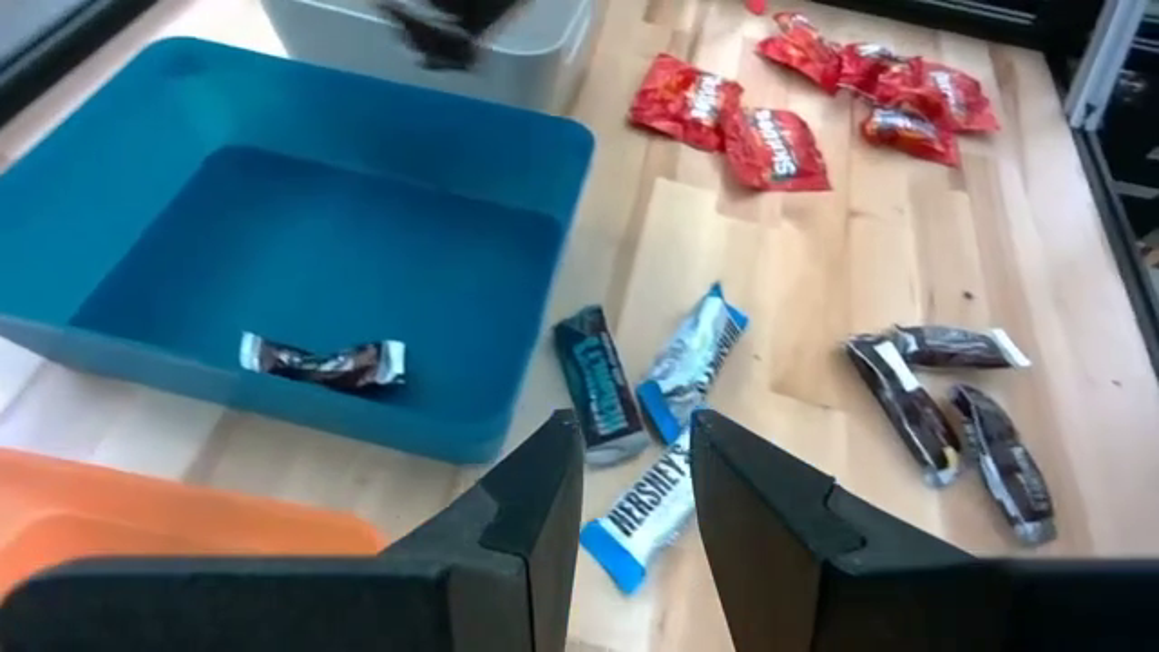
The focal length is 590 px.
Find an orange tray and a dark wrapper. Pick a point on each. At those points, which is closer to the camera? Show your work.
Orange tray: pixel (102, 497), depth ≈ 20.9 cm
Dark wrapper: pixel (915, 415), depth ≈ 30.5 cm
Comparison: 20.9 < 30.5
Closer: orange tray
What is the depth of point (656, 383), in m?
0.29
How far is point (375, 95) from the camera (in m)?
0.33
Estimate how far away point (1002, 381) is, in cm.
33.4
